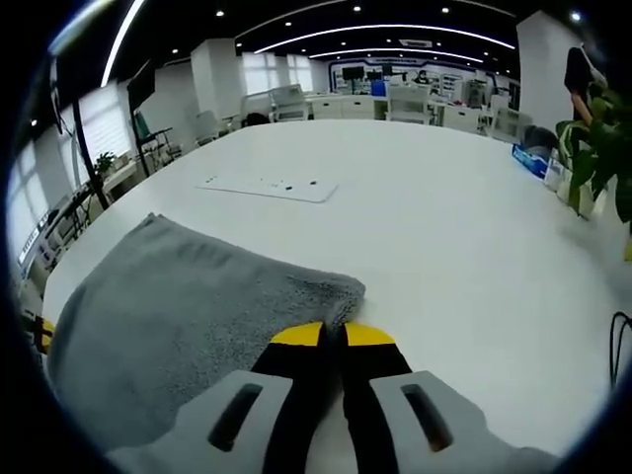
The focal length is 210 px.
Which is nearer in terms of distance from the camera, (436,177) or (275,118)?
(436,177)

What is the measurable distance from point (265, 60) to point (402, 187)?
6.111 meters

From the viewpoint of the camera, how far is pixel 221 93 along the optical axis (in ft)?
9.893

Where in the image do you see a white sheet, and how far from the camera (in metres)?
[266,188], 0.296 metres

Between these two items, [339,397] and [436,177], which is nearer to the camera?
[339,397]

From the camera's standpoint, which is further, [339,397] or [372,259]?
[372,259]

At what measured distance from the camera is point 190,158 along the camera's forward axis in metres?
0.594

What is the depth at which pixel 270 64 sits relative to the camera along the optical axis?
13.698 feet

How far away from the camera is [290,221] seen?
222mm

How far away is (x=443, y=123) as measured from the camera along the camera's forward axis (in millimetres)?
1817

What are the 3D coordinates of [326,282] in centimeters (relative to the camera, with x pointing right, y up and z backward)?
(-0.1, -3.4, -13.4)

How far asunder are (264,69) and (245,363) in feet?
20.012

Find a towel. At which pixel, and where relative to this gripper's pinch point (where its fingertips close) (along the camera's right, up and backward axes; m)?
(188,316), offset (-0.117, -0.010, 0.005)

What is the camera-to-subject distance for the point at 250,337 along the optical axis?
0.112 meters

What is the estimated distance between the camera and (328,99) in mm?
2213

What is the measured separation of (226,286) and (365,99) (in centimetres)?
251.1

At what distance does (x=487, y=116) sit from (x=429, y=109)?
2.328 feet

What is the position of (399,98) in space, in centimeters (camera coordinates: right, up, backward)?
(81.3, 150.8, -193.2)

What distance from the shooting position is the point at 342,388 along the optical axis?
0.088 metres
